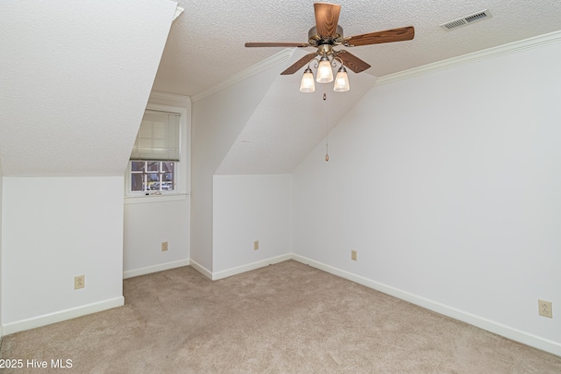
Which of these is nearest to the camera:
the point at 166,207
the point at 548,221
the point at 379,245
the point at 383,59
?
the point at 548,221

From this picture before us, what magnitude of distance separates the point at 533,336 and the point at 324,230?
2.18m

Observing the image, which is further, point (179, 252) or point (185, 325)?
point (179, 252)

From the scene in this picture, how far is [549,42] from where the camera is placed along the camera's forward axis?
83.2 inches

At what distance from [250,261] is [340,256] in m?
1.15

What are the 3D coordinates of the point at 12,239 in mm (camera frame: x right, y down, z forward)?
(-2127, 418, 2403)

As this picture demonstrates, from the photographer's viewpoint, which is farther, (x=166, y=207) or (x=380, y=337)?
(x=166, y=207)

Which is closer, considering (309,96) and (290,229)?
(309,96)

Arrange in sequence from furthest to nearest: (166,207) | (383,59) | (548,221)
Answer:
(166,207) → (383,59) → (548,221)

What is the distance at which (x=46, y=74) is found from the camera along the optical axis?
1.86m

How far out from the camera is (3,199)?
236cm

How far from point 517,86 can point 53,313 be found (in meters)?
4.22

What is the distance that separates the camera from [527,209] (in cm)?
225

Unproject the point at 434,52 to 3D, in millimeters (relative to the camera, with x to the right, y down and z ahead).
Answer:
(1276, -1118, 2444)

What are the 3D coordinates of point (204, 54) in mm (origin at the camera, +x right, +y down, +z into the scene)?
(-635, -1111, 2492)

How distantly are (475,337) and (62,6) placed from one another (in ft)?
11.5

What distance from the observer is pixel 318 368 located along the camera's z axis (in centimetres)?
198

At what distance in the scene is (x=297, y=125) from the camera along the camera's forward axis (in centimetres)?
333

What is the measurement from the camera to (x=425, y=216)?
2.84 m

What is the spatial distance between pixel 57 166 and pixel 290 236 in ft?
9.39

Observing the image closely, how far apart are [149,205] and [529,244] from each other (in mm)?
3834

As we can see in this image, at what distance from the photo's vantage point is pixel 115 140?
8.14ft

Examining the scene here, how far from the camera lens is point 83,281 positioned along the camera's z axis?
270 centimetres
